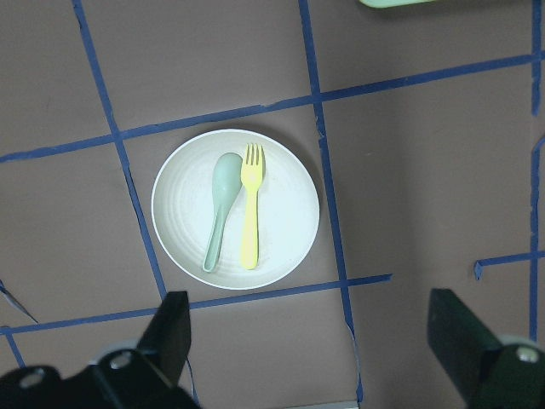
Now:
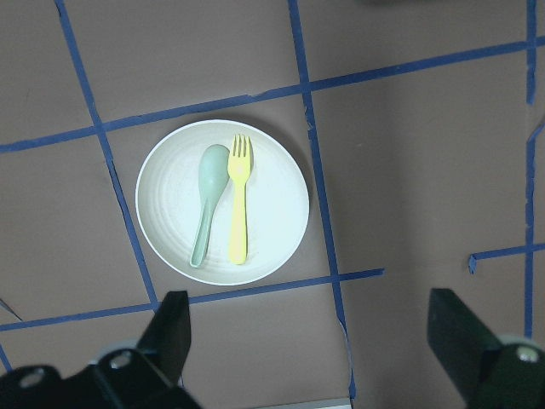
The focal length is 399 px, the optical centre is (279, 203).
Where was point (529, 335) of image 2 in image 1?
[533, 339]
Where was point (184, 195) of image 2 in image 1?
[197, 201]
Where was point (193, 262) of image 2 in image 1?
[206, 267]
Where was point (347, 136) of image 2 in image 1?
[357, 145]
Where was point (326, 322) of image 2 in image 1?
[335, 326]
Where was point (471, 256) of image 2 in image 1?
[477, 262]
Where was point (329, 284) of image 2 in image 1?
[338, 289]
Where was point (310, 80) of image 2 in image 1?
[321, 91]
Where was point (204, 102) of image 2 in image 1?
[219, 112]
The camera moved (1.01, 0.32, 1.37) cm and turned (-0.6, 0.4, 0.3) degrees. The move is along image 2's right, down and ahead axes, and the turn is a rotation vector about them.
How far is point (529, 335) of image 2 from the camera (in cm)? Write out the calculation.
Match in image 1: (533, 339)
Lens distortion: small
With the camera's turn undone = (533, 339) rotated by (0.6, -0.4, -0.3) degrees = (529, 332)
Parallax in y = 332 − 335 = -3 px, too small to triangulate
Depth by eye ≈ 52.3 cm
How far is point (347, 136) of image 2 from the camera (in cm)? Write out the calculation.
Match in image 1: (357, 145)
Lens distortion: small
With the camera's turn undone = (357, 145) rotated by (0.6, -0.4, -0.3) degrees = (354, 140)
Parallax in x = 354 − 347 = 7 px, too small to triangulate
Depth by eye ≈ 45.1 cm
